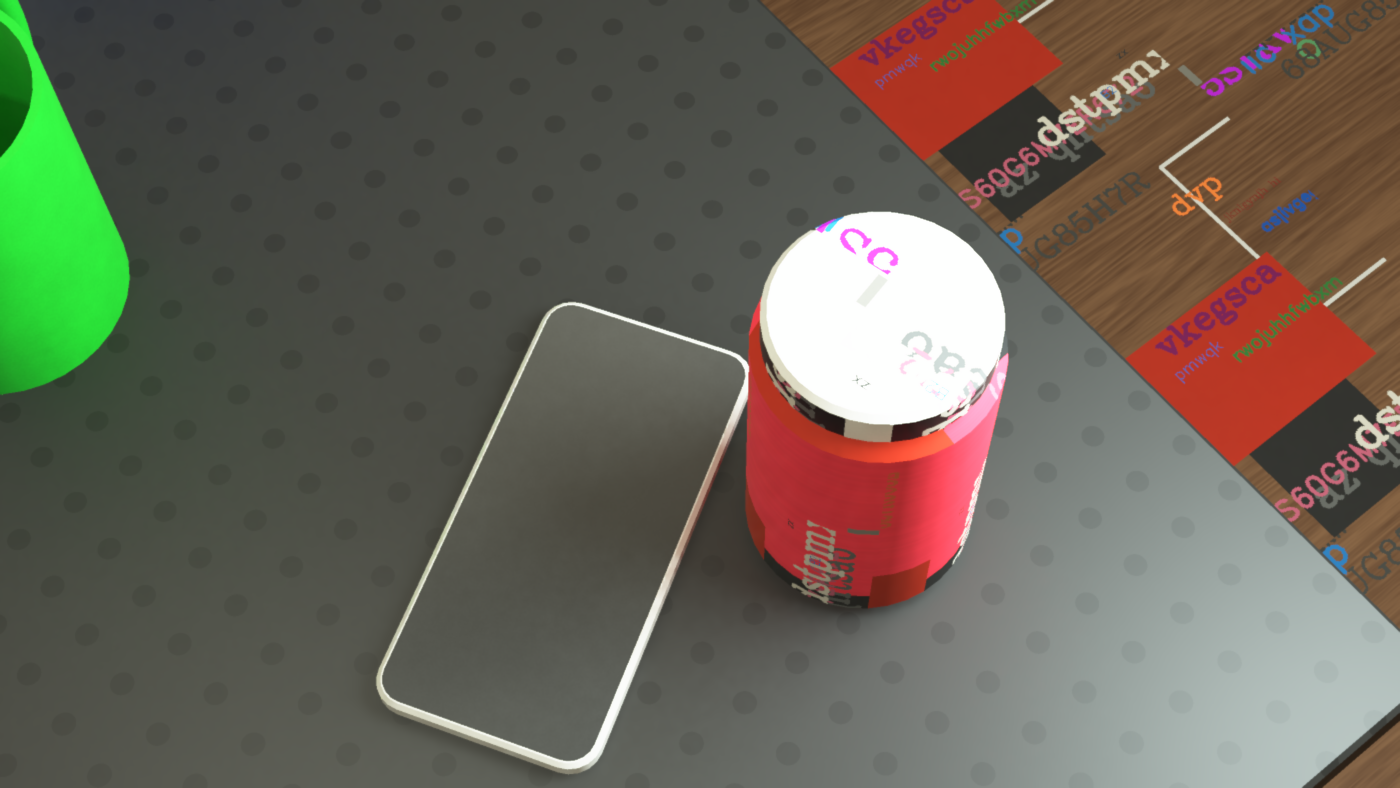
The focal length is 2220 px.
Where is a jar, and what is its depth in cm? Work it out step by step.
Pixel: (871, 407)
Opposite edges: (747, 407), (996, 412)
Apparent size = √((996 − 747)² + (412 − 407)²) = 249 px
Actual size ≈ 7.3 cm
Depth = focal length × actual size / apparent size = 2220 × 7.3 / 249 = 65.1 cm
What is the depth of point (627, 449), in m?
0.746
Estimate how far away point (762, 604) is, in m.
0.728
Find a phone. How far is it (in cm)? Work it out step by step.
Pixel: (566, 538)
Opposite edges: (462, 491), (673, 577)
Apparent size = √((673 − 462)² + (577 − 491)²) = 228 px
Actual size ≈ 7.7 cm
Depth = focal length × actual size / apparent size = 2220 × 7.7 / 228 = 75.0 cm
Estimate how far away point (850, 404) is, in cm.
61.2
